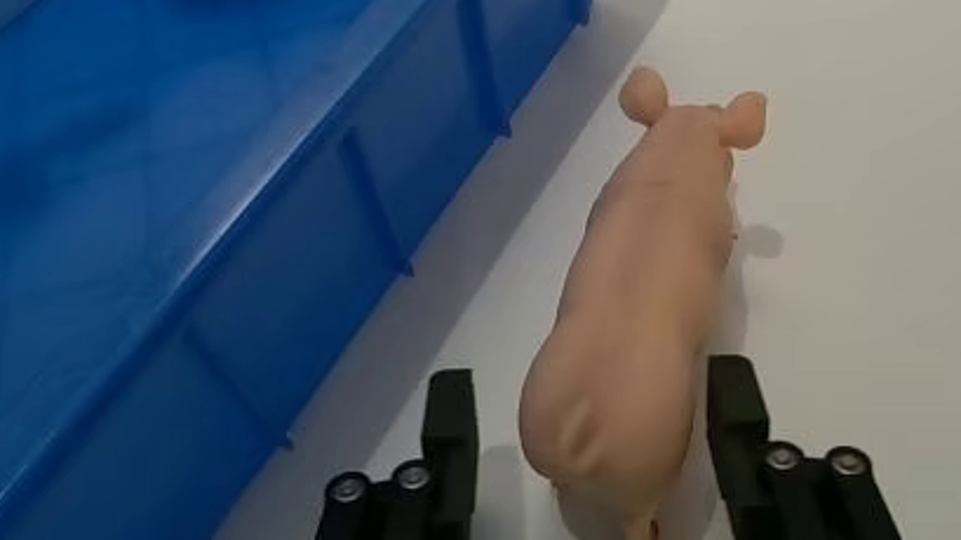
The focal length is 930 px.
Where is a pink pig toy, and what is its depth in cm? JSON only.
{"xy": [607, 397], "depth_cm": 14.8}
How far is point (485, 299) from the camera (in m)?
0.217
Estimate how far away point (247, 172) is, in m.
0.152
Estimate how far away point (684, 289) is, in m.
0.163
